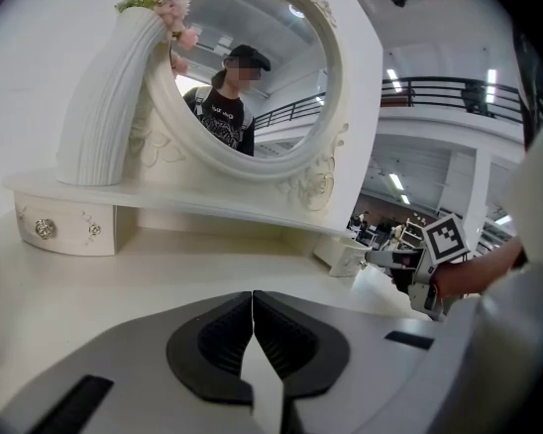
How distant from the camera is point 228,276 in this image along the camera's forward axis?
20.0cm

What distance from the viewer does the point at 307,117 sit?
2.911 metres

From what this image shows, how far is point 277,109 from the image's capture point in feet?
11.088

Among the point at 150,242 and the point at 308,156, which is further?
the point at 308,156

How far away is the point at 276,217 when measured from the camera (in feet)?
0.852

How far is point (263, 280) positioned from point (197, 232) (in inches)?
6.82

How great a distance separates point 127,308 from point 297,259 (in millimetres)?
324

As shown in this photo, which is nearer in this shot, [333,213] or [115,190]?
[115,190]

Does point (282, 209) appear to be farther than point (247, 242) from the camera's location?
Yes

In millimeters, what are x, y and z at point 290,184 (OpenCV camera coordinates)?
(52, -85, 394)

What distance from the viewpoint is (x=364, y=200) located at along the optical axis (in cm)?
540.6

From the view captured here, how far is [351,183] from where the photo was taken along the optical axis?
1.934 ft

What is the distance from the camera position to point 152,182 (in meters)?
0.215

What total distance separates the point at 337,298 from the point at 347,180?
45.7 cm

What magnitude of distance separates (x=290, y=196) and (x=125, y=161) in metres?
0.380

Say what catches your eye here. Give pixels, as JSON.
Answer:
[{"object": "matching small drawer", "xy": [66, 231]}]

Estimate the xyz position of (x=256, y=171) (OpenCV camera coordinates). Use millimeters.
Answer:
(-32, -97, 313)

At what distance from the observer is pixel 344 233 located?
370mm
